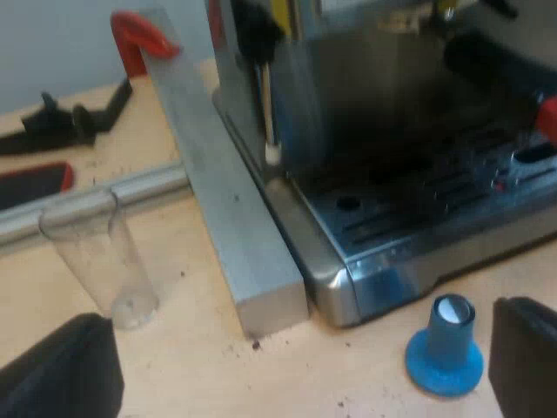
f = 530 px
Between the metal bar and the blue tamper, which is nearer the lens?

The blue tamper is closest.

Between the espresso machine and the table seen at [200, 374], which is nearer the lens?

The table is closest.

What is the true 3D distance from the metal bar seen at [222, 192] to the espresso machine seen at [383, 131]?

approx 15 cm

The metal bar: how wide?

Approximately 5 cm.

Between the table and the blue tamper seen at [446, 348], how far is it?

I'd say 17 cm.

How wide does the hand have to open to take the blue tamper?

I'd put it at 5 cm.

